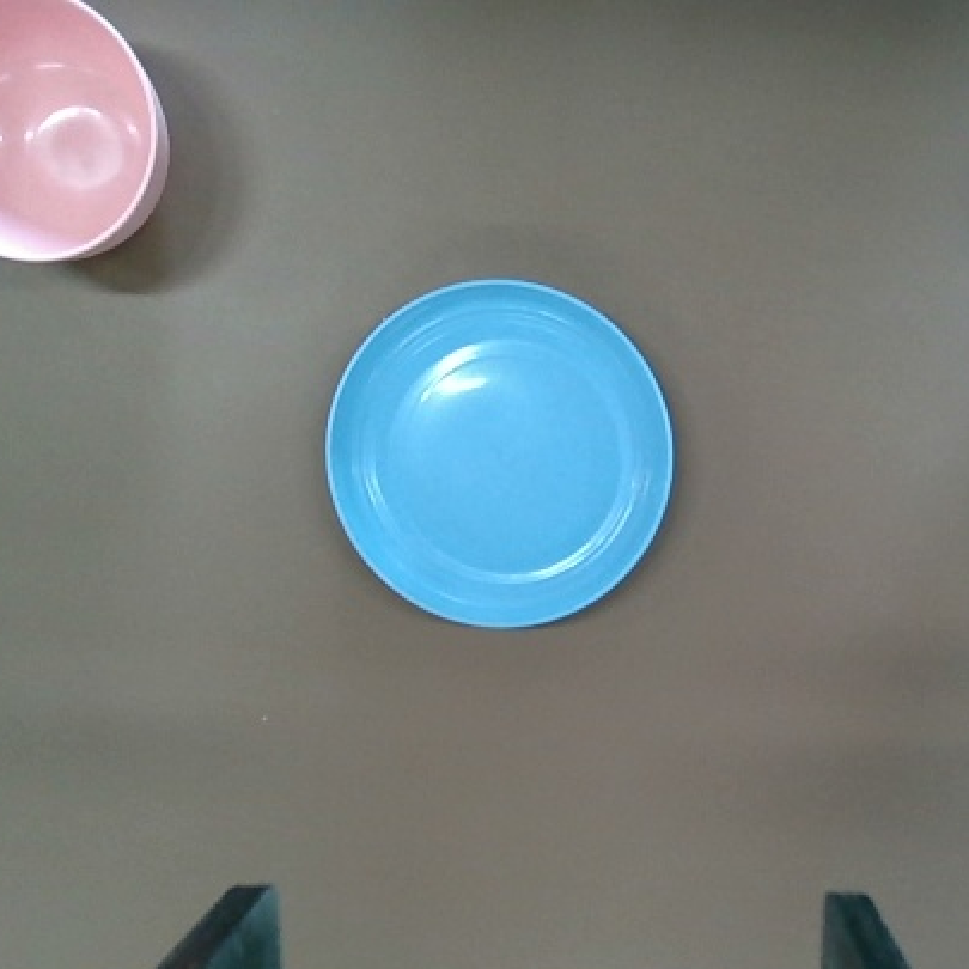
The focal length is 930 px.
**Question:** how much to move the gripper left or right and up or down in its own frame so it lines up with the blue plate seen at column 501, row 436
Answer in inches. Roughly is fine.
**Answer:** The alignment correction needed for the blue plate seen at column 501, row 436 in the gripper's frame is 2 inches to the left and 4 inches up.

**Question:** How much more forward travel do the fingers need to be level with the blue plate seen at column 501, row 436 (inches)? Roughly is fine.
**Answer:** Around 16 inches to go.

